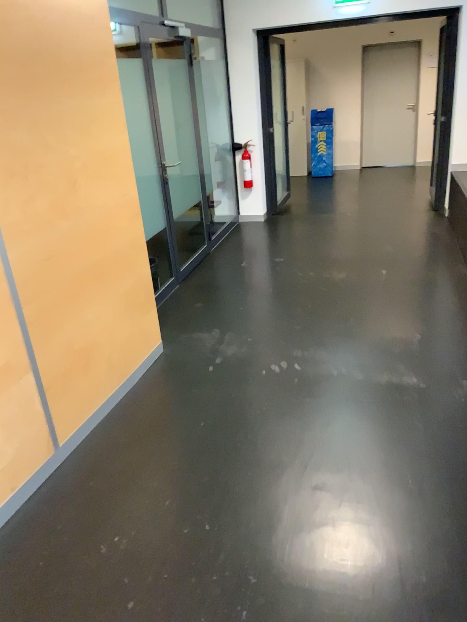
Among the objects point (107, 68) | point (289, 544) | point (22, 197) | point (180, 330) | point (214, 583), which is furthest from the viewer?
point (180, 330)

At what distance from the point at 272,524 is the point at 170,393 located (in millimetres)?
1146

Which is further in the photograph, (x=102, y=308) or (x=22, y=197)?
(x=102, y=308)

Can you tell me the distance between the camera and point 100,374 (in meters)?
2.65

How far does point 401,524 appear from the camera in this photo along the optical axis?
183 centimetres

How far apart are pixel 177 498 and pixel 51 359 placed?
797 mm

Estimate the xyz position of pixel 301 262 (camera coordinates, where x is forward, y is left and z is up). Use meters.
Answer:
(4.73, -0.63, 0.38)

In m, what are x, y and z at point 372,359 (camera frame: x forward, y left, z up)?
(3.04, -0.82, -0.32)

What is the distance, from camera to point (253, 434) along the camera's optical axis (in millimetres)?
2418

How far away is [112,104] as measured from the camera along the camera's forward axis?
2.65 metres

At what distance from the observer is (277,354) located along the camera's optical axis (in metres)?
3.19

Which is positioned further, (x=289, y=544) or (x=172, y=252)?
(x=172, y=252)

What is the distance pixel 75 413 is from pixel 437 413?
1.72 meters

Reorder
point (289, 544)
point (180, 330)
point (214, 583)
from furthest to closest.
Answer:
point (180, 330), point (289, 544), point (214, 583)

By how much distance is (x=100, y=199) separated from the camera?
261cm

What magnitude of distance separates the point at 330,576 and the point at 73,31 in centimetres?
243

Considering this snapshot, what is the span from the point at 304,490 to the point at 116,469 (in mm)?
807

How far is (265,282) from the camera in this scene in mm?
4355

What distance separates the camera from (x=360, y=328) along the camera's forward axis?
11.2ft

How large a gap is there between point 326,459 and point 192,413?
0.76 m

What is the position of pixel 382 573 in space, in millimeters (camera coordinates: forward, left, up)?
(1636, -472, -851)

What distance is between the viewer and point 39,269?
214cm

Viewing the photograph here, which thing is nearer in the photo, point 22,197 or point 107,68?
point 22,197
